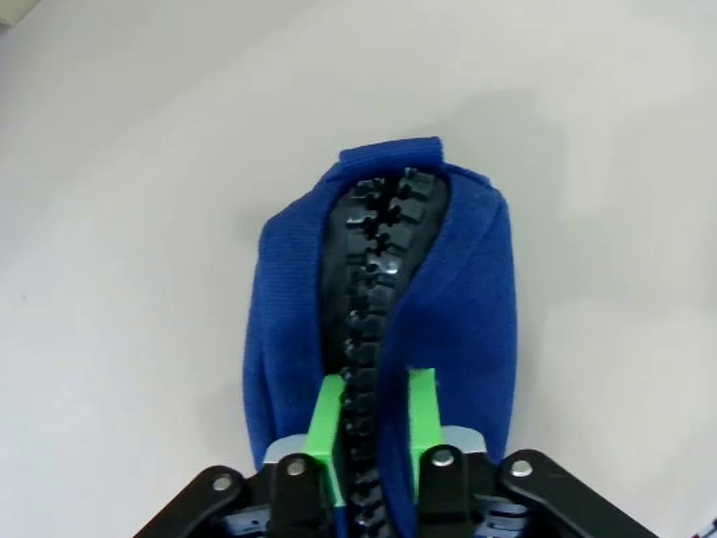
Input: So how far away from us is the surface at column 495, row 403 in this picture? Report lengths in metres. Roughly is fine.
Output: From where the picture was taken, the surface at column 495, row 403 is about 0.16 m away.
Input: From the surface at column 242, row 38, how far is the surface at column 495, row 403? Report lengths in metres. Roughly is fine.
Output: The direct distance between the surface at column 242, row 38 and the surface at column 495, row 403 works out to 0.18 m.
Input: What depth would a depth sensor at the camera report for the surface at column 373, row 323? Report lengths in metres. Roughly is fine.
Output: The image puts the surface at column 373, row 323 at a depth of 0.13 m.
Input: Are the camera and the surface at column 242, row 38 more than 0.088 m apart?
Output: yes
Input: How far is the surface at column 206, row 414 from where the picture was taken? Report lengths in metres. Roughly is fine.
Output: In camera coordinates, the surface at column 206, row 414 has a depth of 0.22 m.
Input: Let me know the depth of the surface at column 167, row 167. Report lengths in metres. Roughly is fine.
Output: Relative to the camera, the surface at column 167, row 167 sits at a depth of 0.20 m.
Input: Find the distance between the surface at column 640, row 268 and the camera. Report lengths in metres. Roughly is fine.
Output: The range from the camera to the surface at column 640, row 268 is 0.21 m.
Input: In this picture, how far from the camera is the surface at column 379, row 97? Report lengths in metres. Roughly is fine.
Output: From the lens, the surface at column 379, row 97 is about 0.20 m away.
